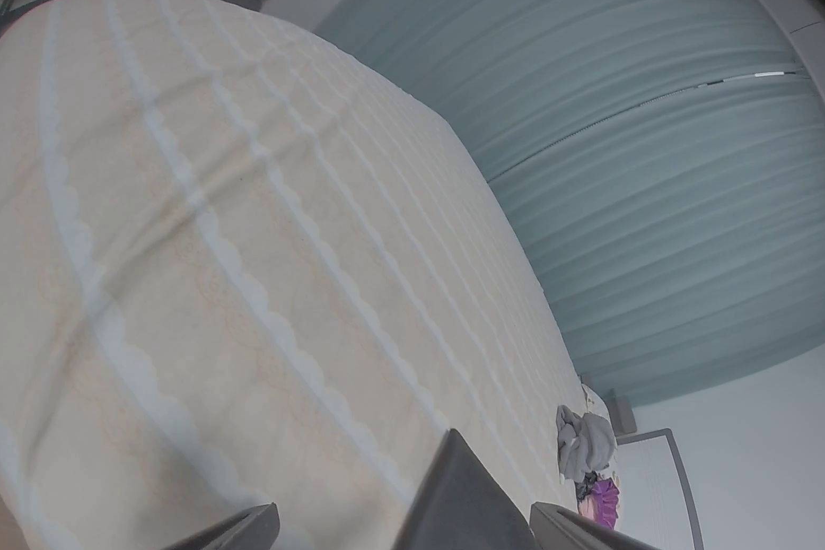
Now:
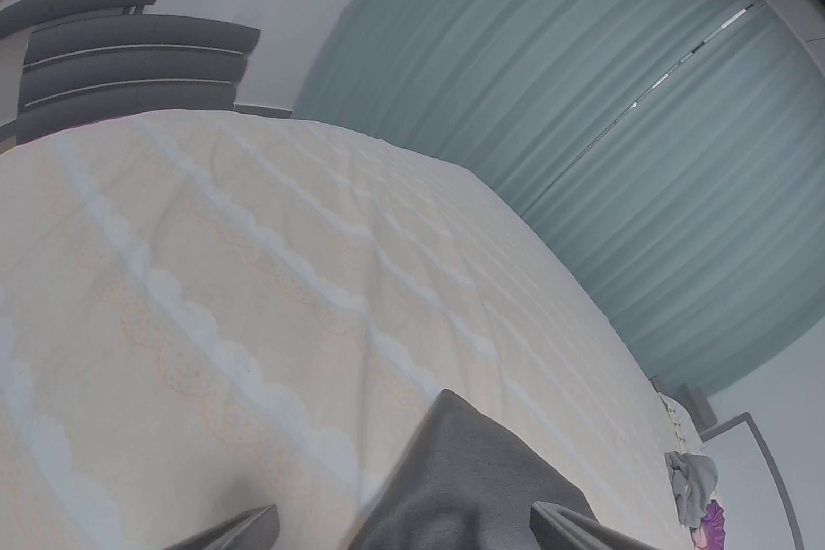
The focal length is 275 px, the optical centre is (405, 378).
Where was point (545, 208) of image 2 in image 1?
[519, 178]
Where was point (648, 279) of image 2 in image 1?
[600, 273]
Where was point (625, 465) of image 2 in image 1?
[476, 332]
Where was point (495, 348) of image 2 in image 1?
[325, 138]
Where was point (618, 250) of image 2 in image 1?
[578, 237]
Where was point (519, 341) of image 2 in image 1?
[366, 160]
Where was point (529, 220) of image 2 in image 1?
[499, 187]
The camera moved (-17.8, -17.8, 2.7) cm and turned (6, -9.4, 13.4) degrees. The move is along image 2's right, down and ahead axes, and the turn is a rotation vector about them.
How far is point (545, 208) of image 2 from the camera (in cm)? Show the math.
Same point in image 1: (519, 178)
Lens distortion: too large to triangulate
Depth by eye ≈ 118.7 cm
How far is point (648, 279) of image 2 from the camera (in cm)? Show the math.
Same point in image 1: (600, 273)
Lens distortion: too large to triangulate
Depth by eye ≈ 112.7 cm
